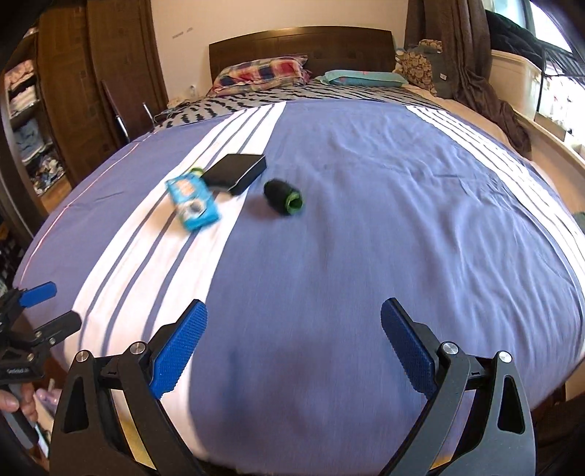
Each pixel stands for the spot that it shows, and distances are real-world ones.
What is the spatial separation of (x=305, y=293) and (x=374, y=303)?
5.0 centimetres

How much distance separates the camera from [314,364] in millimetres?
125

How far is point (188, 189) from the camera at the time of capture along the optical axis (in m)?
0.24

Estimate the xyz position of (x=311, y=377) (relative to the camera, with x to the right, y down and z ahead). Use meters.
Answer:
(0.012, 0.083, 0.120)

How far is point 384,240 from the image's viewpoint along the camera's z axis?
0.607 feet

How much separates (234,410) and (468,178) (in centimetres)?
42.1

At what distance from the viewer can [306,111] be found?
0.57m

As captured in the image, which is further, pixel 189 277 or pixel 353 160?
pixel 353 160

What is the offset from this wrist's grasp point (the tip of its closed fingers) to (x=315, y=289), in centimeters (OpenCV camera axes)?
(1.6, -0.1, 3.2)

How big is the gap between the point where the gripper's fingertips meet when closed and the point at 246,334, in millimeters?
44

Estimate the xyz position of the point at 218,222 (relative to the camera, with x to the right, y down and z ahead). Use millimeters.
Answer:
(-81, -21, 239)

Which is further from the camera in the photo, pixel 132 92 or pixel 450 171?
pixel 132 92

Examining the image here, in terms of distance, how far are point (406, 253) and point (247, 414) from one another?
0.17 meters

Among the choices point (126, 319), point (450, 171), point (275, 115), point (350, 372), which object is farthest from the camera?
point (275, 115)

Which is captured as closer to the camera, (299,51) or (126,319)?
(126,319)

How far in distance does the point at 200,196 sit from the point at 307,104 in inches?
23.18

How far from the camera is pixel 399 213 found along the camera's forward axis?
0.21 metres

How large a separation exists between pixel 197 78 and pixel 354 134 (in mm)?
1877

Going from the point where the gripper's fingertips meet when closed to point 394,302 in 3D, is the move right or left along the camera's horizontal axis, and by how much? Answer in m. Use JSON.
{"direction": "right", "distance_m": 0.048}

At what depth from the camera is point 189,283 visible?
0.584 ft

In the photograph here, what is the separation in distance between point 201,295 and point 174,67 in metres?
2.27

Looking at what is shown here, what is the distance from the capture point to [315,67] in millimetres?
1336

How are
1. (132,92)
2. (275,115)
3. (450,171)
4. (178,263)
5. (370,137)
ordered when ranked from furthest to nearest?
(132,92) > (275,115) > (370,137) > (450,171) > (178,263)

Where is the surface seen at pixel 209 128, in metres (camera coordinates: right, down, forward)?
(-0.254, -0.346, 0.601)

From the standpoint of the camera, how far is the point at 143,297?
0.561 feet

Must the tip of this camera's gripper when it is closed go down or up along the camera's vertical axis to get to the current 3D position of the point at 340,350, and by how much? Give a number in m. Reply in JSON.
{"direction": "down", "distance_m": 0.033}

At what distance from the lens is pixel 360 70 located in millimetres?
1301
